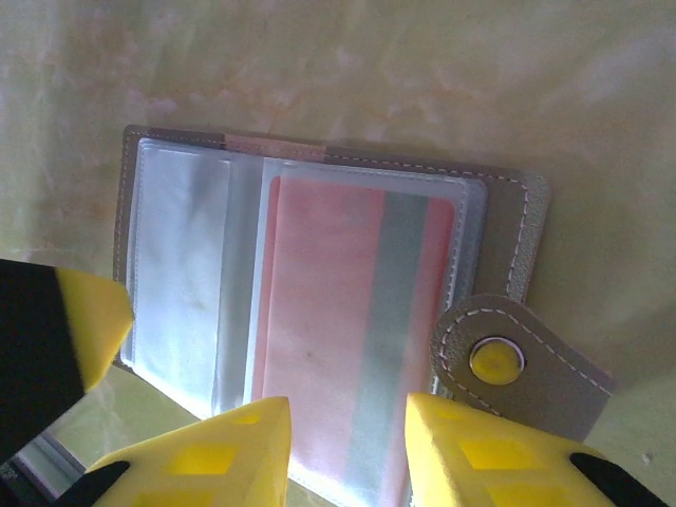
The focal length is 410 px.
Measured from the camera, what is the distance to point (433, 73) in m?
0.102

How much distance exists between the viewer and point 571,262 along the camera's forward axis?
0.289 feet

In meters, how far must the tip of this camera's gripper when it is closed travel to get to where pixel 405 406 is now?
0.019

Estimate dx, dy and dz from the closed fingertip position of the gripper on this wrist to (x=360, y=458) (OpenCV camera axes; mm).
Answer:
(4, 20, 20)

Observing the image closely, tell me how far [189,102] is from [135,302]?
0.081 meters

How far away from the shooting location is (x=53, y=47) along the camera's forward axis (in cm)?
20.6

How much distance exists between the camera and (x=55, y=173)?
0.214 m

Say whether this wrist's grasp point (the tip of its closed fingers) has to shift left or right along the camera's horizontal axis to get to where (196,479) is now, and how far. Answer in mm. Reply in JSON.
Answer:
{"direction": "left", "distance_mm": 23}

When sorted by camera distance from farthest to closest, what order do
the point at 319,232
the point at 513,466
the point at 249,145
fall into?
the point at 249,145 > the point at 319,232 > the point at 513,466

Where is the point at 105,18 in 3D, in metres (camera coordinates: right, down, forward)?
(-0.103, -0.103, 0.178)

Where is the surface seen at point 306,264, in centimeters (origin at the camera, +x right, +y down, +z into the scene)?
(-1.0, 0.3, 11.6)

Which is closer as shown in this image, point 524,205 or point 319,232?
point 524,205

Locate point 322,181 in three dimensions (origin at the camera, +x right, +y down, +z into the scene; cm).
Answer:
(-0.5, -2.0, 11.1)

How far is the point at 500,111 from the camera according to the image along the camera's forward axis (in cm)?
9.4

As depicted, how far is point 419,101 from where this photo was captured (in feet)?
0.341

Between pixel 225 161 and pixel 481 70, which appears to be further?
pixel 225 161

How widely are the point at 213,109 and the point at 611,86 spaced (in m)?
0.119

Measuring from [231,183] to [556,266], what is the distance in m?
0.094

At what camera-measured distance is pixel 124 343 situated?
17.3 centimetres

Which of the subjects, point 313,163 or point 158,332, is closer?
point 313,163

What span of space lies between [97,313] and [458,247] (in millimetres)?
103

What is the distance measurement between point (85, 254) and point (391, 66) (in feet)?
0.581

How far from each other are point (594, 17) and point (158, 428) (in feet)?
0.671

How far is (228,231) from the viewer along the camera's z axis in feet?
0.431

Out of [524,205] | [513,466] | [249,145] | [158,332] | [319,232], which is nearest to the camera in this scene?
[513,466]

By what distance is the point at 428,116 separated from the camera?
10.3 centimetres

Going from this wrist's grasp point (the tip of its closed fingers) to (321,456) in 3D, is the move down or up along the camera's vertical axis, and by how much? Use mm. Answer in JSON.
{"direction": "down", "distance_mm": 23}
